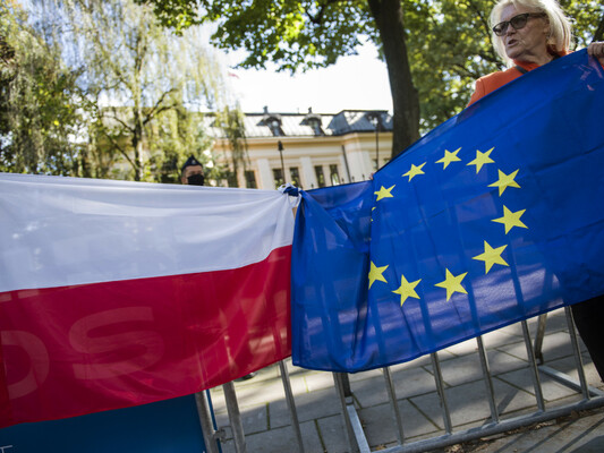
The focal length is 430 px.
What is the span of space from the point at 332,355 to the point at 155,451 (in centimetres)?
101

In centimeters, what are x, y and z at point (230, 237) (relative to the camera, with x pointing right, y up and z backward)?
(-39, -6, -232)

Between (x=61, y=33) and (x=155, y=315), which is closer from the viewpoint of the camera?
(x=155, y=315)

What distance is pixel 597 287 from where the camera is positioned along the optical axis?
6.39 ft

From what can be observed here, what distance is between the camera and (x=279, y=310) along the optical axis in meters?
2.32

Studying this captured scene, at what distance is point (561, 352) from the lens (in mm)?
3475

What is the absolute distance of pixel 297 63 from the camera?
11305 millimetres

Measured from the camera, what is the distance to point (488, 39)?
16.6m

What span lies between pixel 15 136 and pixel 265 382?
15094mm

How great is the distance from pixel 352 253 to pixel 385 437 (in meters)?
1.22

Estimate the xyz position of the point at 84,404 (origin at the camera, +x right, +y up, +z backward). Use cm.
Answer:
(-101, -83, -198)

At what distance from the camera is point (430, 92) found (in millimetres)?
19235

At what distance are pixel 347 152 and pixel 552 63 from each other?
4368cm

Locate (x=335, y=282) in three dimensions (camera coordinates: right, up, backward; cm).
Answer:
(18, -30, -231)

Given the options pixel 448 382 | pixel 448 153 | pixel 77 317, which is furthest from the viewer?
pixel 448 382

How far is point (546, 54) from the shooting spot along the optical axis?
7.45ft

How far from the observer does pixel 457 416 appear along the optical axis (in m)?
2.76

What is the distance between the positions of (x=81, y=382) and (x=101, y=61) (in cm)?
1605

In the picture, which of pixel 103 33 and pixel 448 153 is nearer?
pixel 448 153

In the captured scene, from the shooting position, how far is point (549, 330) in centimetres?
416

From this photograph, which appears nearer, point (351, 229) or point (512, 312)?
point (512, 312)

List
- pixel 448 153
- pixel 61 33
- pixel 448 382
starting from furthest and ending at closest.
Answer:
pixel 61 33 → pixel 448 382 → pixel 448 153

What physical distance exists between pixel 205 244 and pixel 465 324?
1386mm
